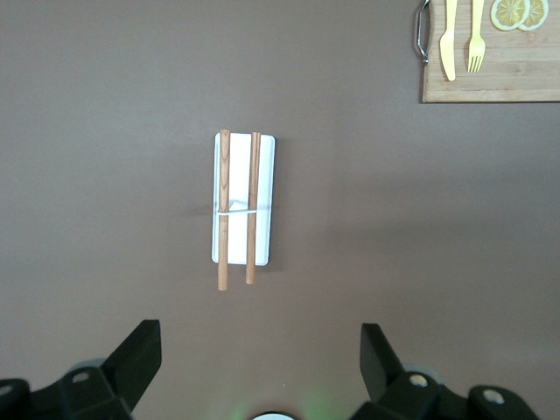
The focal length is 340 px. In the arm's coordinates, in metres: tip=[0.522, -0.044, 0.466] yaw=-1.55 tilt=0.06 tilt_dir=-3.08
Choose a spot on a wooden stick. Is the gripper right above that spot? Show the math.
Wooden stick: pixel (255, 136)
Spot straight below the gripper: (276, 209)
Error right in the picture ~ -0.026 m
Error up in the picture ~ 0.126 m
Picture right, in the arm's axes = (cos(yaw), sin(yaw)) = (cos(-1.55), sin(-1.55)) = (0.021, -1.000)
Picture up, in the arm's axes = (-sin(yaw), cos(yaw)) = (1.000, 0.021)
Move = error right * picture right + error up * picture up = -0.026 * (0.021, -1.000) + 0.126 * (1.000, 0.021) = (0.125, 0.029) m
Target = tip + move = (0.522, -0.044) + (0.125, 0.029) = (0.647, -0.015) m
Length of the move = sqrt(0.125**2 + 0.029**2) = 0.128 m
Lined up (within 0.02 m)? 0.128 >= 0.02, so no
